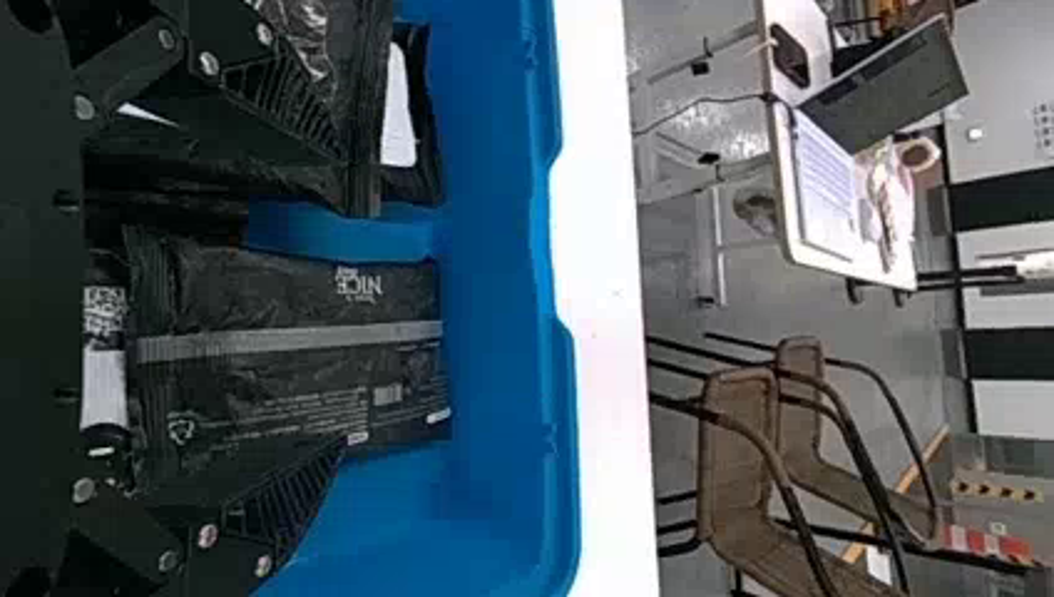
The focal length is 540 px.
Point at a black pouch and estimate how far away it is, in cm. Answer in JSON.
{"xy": [287, 347], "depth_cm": 19.4}
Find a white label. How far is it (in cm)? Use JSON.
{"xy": [396, 138], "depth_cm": 23.7}
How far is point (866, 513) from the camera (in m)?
1.384
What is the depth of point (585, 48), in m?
0.414
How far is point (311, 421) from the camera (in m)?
0.200
